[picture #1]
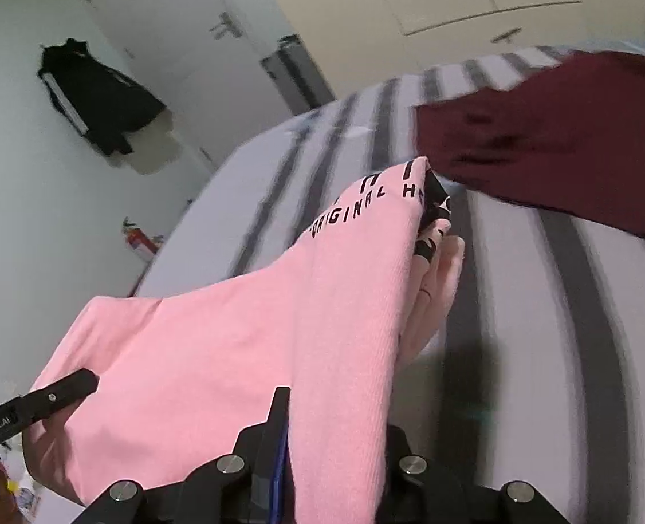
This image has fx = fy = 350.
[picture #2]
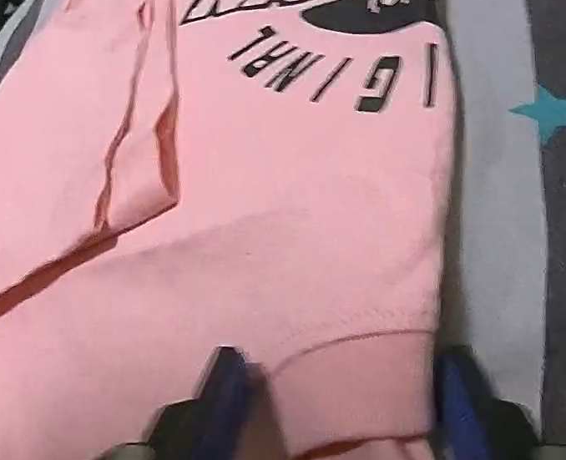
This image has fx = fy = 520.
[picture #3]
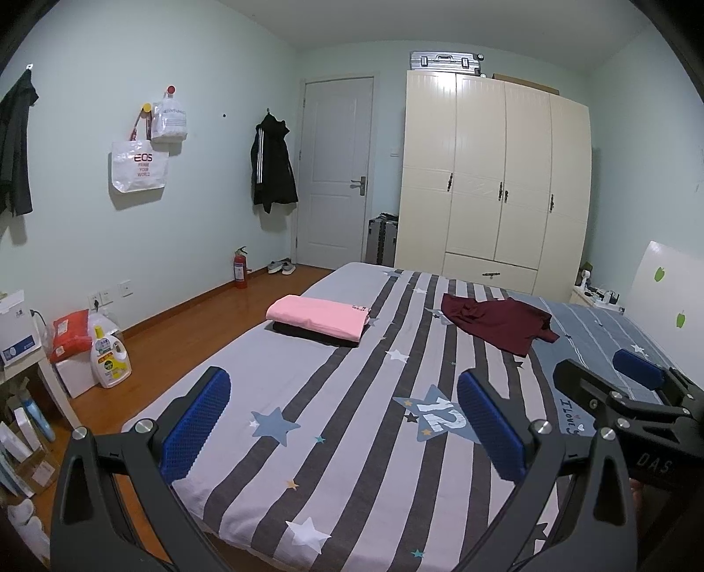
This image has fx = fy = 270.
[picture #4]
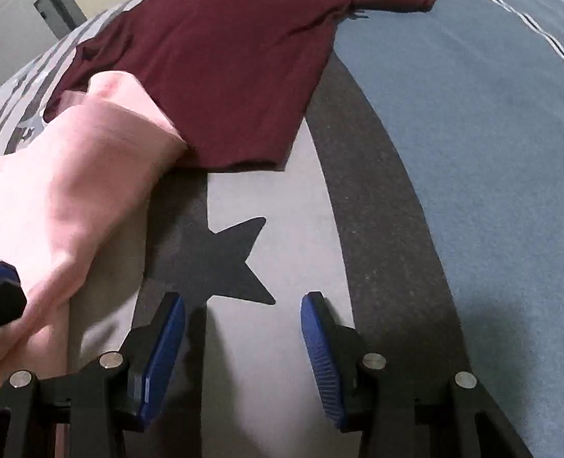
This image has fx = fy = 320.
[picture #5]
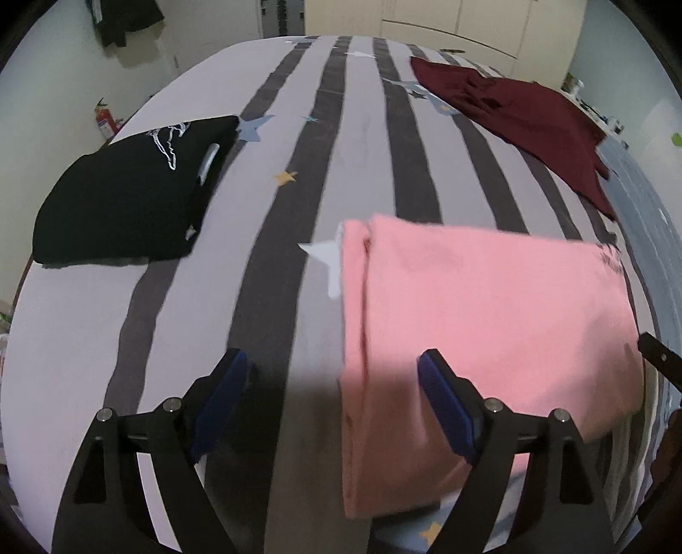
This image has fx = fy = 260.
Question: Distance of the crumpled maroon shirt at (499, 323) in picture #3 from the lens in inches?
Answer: 34.3 in.

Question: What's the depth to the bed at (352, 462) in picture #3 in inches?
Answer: 14.0 in.

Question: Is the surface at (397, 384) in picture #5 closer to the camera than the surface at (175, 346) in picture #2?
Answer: Yes.

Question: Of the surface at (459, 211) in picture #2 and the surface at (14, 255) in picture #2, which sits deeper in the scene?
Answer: The surface at (14, 255) in picture #2.

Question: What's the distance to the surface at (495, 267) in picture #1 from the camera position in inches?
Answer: 11.3 in.

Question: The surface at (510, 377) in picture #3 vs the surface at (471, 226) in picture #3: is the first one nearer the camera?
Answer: Yes.

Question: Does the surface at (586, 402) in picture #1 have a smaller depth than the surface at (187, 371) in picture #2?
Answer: No.

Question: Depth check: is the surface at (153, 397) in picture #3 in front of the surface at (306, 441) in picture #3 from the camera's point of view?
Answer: No.

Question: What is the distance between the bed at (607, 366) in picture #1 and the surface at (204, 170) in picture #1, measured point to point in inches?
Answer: 105.9 in.

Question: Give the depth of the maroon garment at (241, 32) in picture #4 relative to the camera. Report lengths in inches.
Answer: 8.3 in.

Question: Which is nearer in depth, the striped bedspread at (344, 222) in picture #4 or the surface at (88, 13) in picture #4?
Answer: The striped bedspread at (344, 222) in picture #4.

